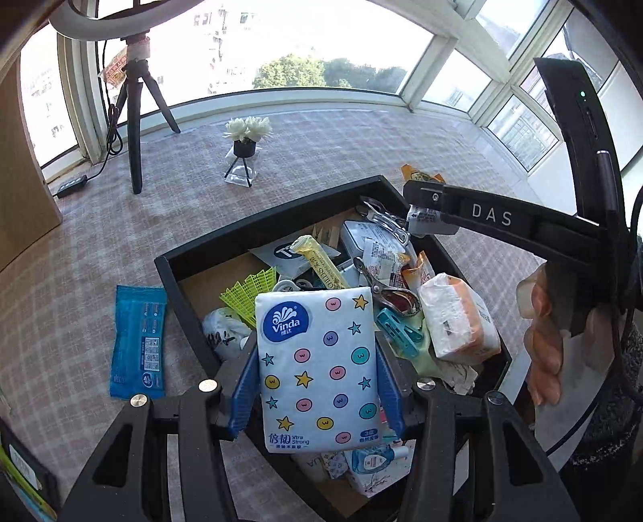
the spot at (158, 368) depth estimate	19.4 centimeters
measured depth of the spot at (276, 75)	41.3 centimeters
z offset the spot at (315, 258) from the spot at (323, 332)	11.8 centimeters
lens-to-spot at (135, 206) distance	25.9 centimeters
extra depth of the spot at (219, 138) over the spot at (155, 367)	16.2 centimeters
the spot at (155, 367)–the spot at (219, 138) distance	36.5 centimeters
